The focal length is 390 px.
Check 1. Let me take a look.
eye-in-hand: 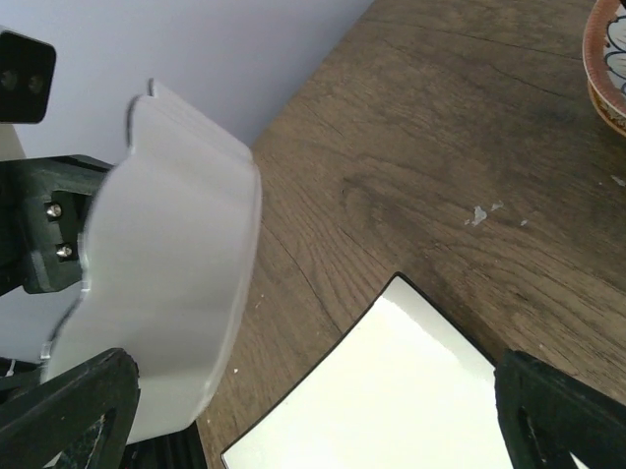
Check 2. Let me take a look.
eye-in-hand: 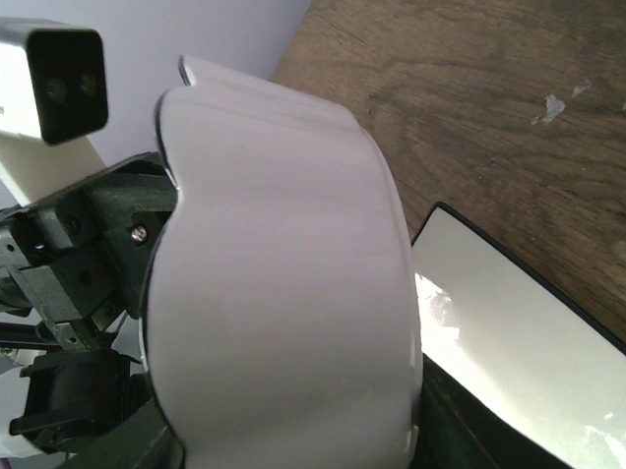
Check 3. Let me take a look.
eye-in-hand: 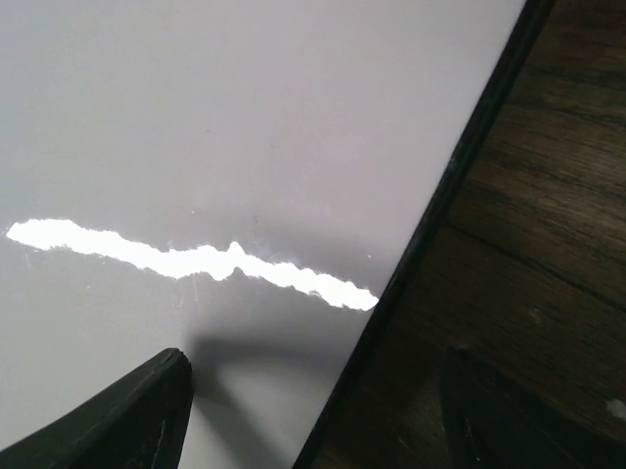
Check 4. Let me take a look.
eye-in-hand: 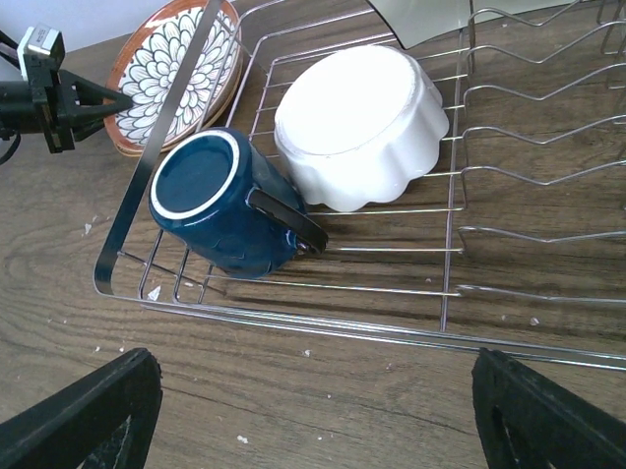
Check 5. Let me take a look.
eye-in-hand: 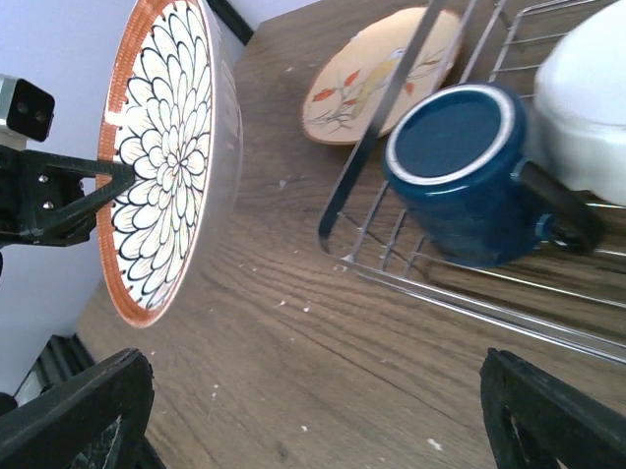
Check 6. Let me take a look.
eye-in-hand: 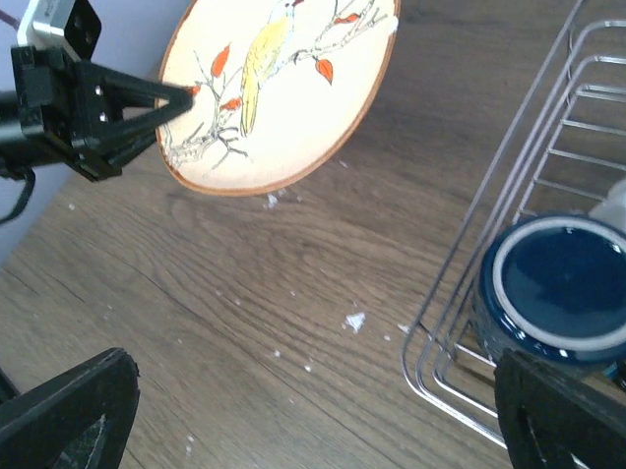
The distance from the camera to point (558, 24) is 39 centimetres.
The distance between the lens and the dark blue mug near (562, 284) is 20 centimetres.
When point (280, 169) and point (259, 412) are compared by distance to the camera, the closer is point (280, 169).
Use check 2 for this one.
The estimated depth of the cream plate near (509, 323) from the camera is 18 centimetres.
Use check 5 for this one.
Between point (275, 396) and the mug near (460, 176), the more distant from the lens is point (275, 396).
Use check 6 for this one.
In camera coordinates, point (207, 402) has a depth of 35 centimetres.
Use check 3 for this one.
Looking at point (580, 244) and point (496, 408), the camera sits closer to point (496, 408).
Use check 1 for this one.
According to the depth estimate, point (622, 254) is 23 centimetres from the camera.
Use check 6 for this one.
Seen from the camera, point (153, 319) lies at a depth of 41 centimetres.
